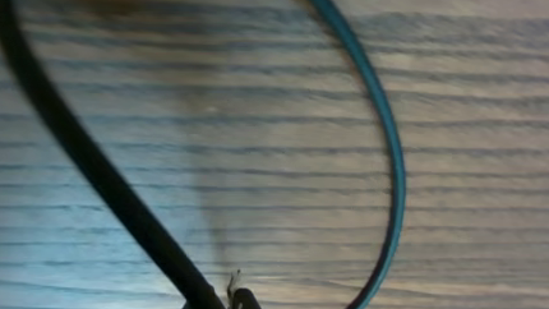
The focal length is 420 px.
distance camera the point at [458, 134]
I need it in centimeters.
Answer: Its depth is about 15.2 centimeters.
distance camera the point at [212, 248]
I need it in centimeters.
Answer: Its depth is about 14.5 centimeters.
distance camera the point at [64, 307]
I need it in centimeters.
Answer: Its depth is about 13.9 centimeters.
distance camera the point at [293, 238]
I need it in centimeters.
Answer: Its depth is about 15.3 centimeters.
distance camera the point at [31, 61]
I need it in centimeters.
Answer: Its depth is about 10.0 centimeters.
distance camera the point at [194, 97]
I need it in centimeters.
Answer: Its depth is about 11.8 centimeters.
